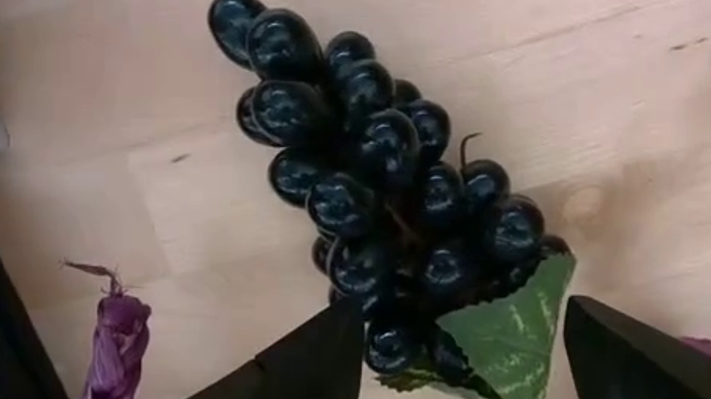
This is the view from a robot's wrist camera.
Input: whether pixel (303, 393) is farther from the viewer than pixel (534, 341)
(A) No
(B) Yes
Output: A
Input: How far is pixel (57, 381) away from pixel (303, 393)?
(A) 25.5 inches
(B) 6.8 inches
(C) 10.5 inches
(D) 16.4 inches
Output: B
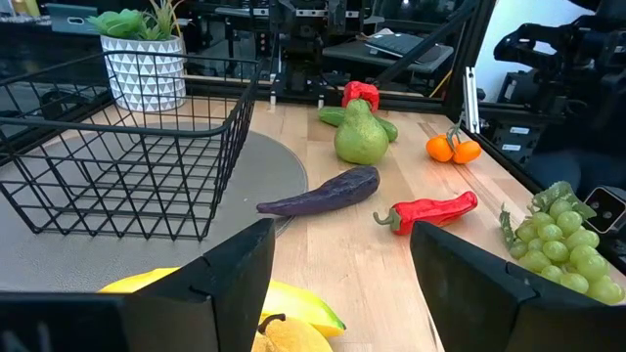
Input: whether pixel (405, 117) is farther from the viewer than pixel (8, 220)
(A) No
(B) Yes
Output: B
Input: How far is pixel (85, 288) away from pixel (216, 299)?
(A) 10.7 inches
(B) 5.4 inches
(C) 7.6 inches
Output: A
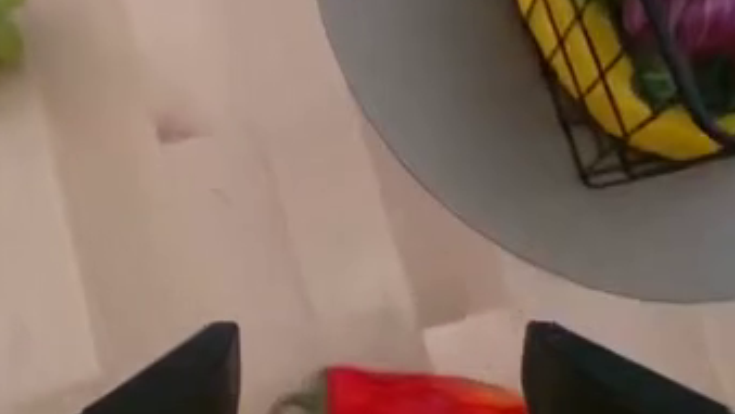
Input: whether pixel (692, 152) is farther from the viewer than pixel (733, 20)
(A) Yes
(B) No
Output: A
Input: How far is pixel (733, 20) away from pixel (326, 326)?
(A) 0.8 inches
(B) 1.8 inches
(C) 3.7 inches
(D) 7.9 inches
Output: D
